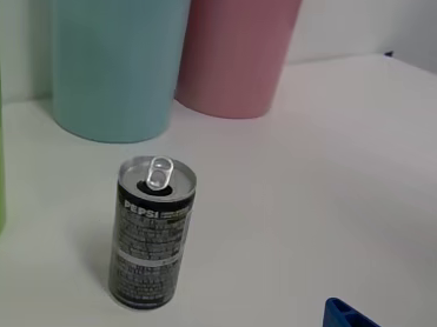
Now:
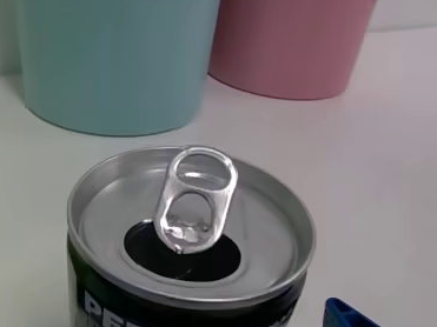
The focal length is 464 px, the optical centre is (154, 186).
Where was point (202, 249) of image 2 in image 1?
[160, 189]
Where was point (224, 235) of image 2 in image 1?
[168, 185]
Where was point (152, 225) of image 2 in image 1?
[145, 181]
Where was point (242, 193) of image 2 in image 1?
[175, 171]
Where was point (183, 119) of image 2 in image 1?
[157, 131]
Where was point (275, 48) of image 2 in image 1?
[218, 84]
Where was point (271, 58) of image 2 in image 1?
[216, 90]
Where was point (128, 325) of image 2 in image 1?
[139, 208]
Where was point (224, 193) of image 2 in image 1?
[169, 171]
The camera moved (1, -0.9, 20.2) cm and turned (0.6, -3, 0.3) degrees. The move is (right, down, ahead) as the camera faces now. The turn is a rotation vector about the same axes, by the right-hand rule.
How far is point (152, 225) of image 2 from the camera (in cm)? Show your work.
Same point in image 1: (145, 181)
Lens distortion: small
Without the rotation = (145, 181) rotated by (-0.6, 3, -0.3) degrees = (169, 186)
Parallax in y = 186 - 225 = -39 px
Pixels from centre = 186 - 186 = 0 px
Depth = (focal length * move down - pixels from centre * move ahead) / parallax = (464 * (-0.9) - 0 * 20.2) / (-39) = (-417.6 - 0) / (-39) = -417.6 / (-39) = 10.7 cm
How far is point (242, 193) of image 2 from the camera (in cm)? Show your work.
Same point in image 1: (175, 171)
Lens distortion: small
Without the rotation = (175, 171) rotated by (-0.6, 3, -0.3) degrees = (199, 176)
Parallax in x = 199 - 242 = -43 px
Pixels from centre = 199 - 154 = 45 px
Depth = (focal length * move right - pixels from centre * move ahead) / parallax = (464 * 1 - 45 * 20.2) / (-43) = (464 - 909) / (-43) = -445 / (-43) = 10.3 cm
